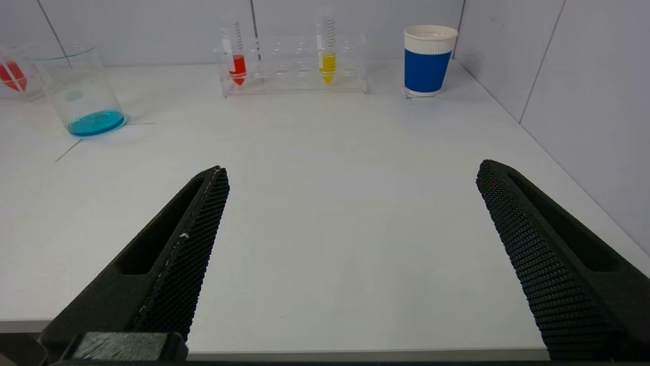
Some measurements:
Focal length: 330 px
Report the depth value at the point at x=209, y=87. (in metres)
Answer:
Approximately 0.579 m
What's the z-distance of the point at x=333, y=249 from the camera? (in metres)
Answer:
Approximately 0.283 m
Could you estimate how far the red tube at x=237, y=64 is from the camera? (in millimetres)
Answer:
Approximately 525 mm
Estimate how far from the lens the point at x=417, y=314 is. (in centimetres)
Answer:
Approximately 23.3 cm
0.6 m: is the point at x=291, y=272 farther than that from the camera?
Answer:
No
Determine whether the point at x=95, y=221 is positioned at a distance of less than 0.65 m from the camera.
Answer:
Yes
